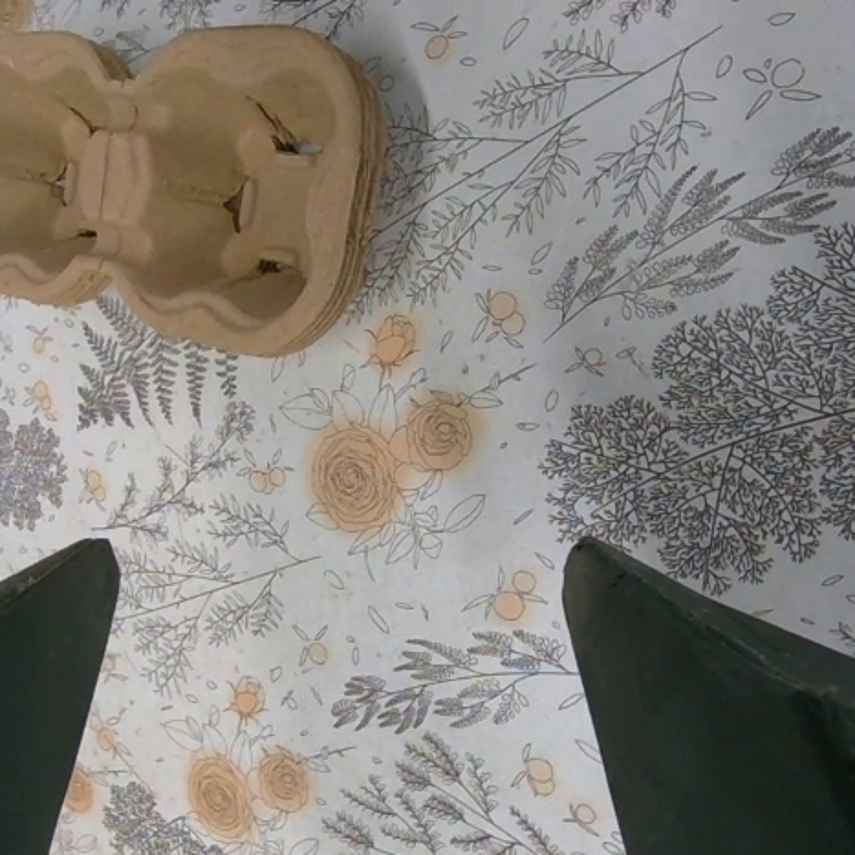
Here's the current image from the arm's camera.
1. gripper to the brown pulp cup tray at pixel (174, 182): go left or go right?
left
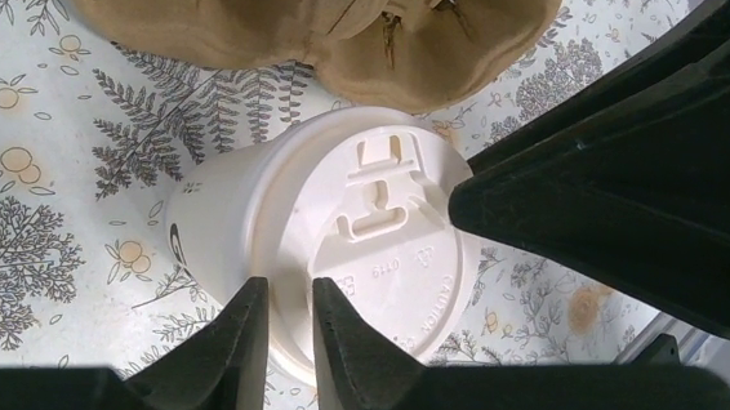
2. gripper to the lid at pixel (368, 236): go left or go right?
right
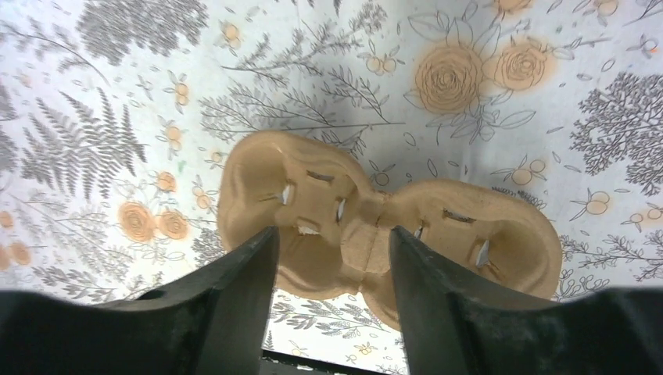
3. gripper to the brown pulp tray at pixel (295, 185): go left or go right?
left
